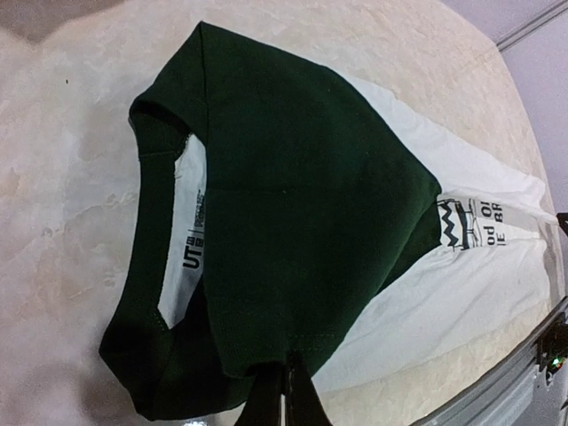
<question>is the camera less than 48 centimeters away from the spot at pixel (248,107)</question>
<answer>yes</answer>
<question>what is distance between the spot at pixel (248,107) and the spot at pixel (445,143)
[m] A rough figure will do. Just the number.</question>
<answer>0.25</answer>
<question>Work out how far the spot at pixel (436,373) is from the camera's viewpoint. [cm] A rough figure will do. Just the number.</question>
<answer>25</answer>
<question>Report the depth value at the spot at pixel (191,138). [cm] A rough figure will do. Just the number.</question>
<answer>20</answer>
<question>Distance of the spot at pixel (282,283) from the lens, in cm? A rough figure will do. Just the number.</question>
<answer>19</answer>
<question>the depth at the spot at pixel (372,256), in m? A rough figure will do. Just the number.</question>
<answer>0.21</answer>
